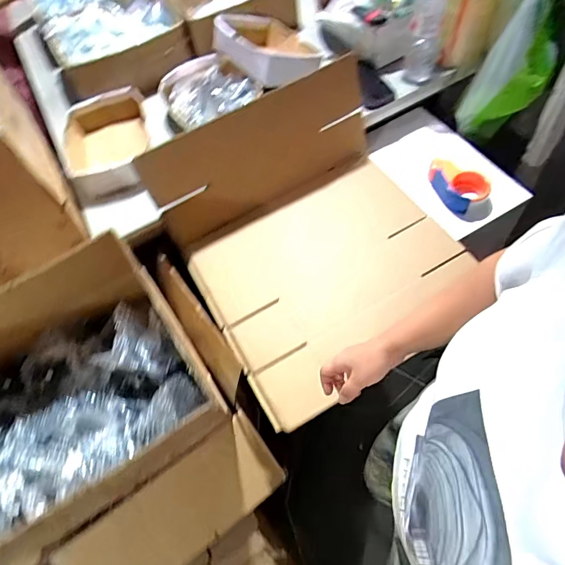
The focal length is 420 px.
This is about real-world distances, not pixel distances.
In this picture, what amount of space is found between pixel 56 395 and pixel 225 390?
32.7 centimetres

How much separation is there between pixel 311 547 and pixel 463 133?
120.6cm

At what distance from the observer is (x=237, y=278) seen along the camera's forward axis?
0.846 meters

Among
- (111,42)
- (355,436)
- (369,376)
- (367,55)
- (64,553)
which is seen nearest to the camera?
(369,376)

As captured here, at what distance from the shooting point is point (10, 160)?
69.6 cm

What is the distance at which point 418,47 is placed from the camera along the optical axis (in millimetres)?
929

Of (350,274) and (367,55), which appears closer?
(350,274)

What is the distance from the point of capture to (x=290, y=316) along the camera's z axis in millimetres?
782

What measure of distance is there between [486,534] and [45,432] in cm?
76.0

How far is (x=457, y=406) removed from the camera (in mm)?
327

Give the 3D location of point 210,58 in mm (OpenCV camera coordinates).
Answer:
(-172, -537, 998)

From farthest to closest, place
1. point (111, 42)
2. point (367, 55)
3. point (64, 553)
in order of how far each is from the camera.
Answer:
point (111, 42), point (367, 55), point (64, 553)

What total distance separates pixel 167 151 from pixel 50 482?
2.049 ft

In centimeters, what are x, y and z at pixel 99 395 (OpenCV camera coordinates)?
(-35.7, 22.1, 81.3)

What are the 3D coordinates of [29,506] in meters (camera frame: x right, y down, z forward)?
(-0.414, 0.365, 0.681)

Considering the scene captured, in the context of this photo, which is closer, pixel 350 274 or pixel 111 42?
pixel 350 274

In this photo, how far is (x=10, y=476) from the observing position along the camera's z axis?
70.0cm

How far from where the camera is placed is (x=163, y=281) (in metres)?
0.941

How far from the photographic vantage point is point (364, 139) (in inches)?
38.93

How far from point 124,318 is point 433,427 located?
617mm

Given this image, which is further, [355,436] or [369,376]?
[355,436]

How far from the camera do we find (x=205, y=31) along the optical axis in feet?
3.470

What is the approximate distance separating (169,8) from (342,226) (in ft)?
2.871
